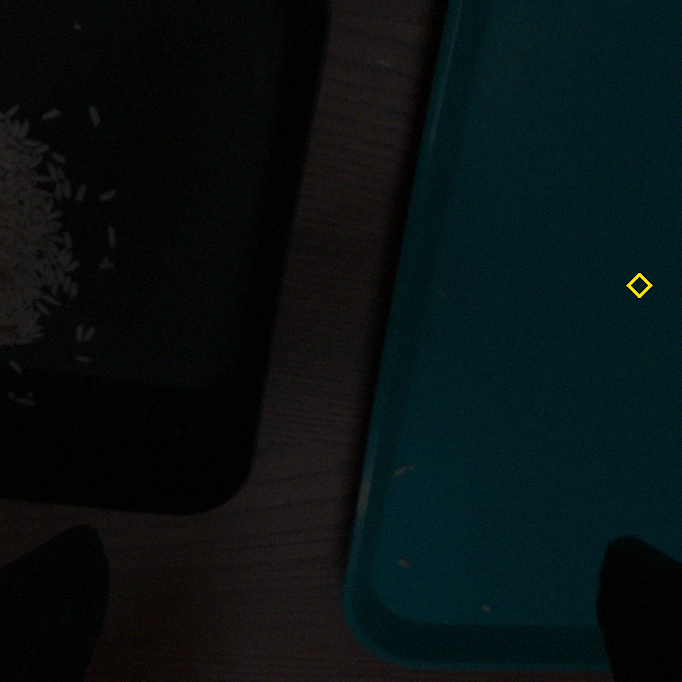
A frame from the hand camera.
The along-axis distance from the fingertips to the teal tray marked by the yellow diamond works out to 159 mm.
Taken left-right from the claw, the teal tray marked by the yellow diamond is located 113 mm right.
